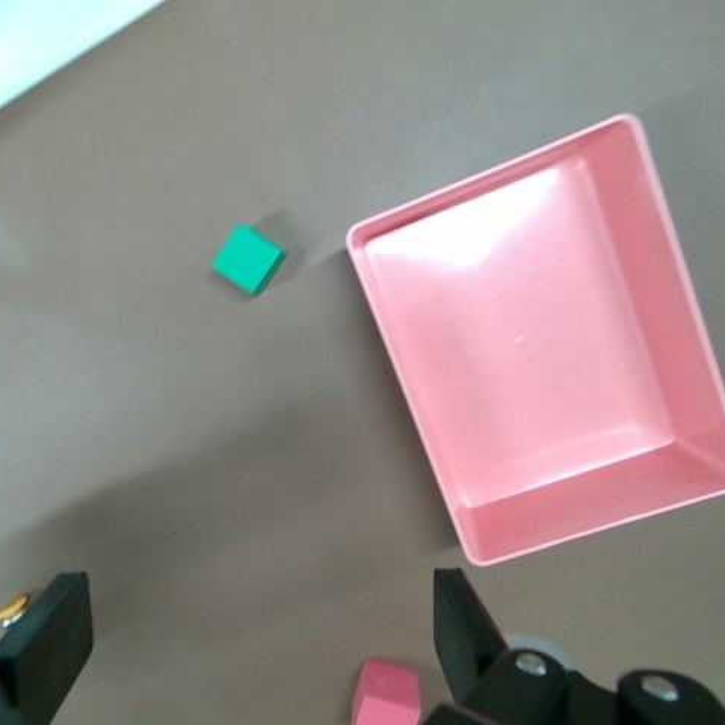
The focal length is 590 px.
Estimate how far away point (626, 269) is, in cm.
54.7
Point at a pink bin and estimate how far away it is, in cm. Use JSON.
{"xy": [530, 293], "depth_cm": 56.9}
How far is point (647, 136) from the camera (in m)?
0.532
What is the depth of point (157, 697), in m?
0.703
